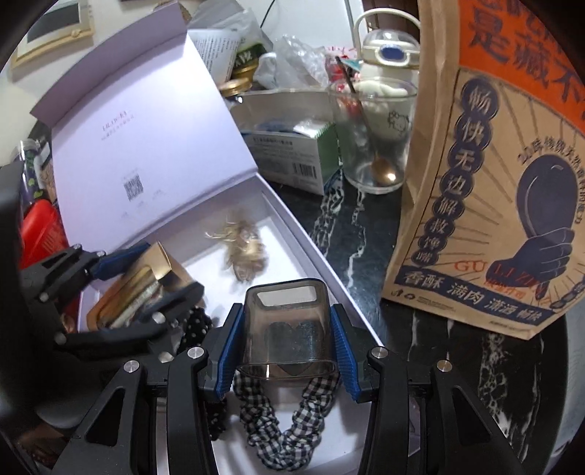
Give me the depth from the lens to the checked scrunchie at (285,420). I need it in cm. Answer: 11.8 centimeters
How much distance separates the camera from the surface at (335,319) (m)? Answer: 0.099 meters
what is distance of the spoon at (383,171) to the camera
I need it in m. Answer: 0.215 meters
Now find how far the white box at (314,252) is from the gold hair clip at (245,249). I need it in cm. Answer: 7.1 centimeters
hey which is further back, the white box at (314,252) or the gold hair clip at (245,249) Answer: The gold hair clip
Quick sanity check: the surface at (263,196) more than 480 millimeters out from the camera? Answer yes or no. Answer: No
